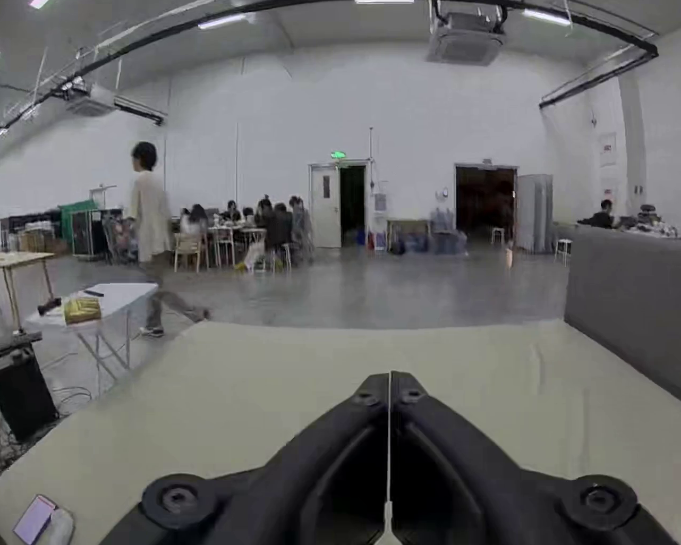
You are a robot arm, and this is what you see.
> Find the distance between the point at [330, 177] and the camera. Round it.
7.0 m
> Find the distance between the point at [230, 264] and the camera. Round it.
5.7 m
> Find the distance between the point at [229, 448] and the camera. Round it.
0.7 m
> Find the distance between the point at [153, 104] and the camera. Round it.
7.2 m
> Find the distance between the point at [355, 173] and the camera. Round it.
7.1 m
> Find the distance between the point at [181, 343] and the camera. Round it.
1.3 m
